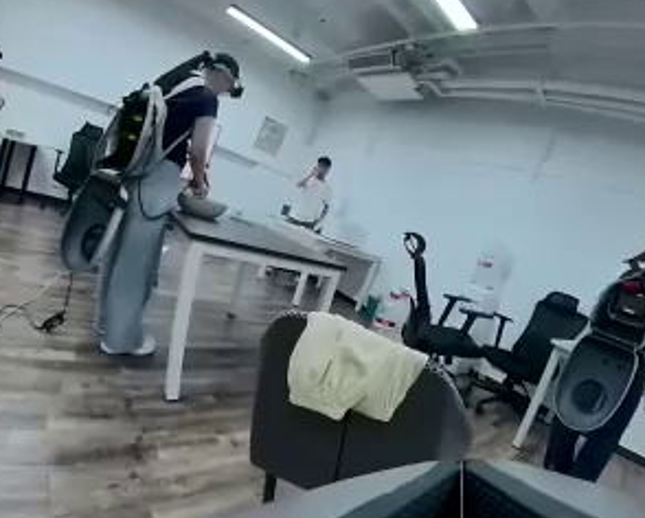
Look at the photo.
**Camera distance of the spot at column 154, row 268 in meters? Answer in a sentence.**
The estimated depth of the spot at column 154, row 268 from the camera is 1.71 metres.

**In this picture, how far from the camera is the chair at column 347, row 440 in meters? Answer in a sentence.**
Looking through the camera, the chair at column 347, row 440 is about 0.51 metres away.

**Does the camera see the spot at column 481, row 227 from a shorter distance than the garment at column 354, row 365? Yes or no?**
No

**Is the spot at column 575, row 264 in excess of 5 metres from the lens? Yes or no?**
No

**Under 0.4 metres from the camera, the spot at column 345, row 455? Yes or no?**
No

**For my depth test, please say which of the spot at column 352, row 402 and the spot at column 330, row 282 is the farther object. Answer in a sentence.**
In terms of distance to the camera, between the spot at column 352, row 402 and the spot at column 330, row 282 the larger belongs to the spot at column 330, row 282.

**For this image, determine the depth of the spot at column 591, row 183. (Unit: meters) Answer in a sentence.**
Measured from the camera, the spot at column 591, row 183 is 2.20 metres away.

